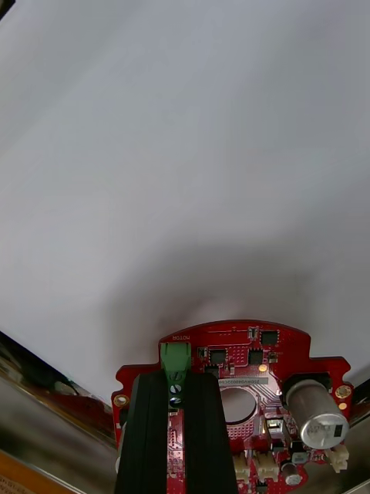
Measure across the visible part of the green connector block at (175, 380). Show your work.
True span ≈ 2.1 cm
Endpoints: (175, 343), (175, 407)
Span in the image = 407 - 343 = 64 px
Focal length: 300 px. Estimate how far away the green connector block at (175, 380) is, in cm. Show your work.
Depth = focal length × true span / span in the image = 300 × 2.1 / 64 = 9.8 cm
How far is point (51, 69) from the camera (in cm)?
9.5
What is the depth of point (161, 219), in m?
0.11
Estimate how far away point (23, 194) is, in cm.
10.7
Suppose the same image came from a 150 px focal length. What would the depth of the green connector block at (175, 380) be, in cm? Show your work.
Depth = focal length × true span / span in the image = 150 × 2.1 / 64 = 4.9 cm
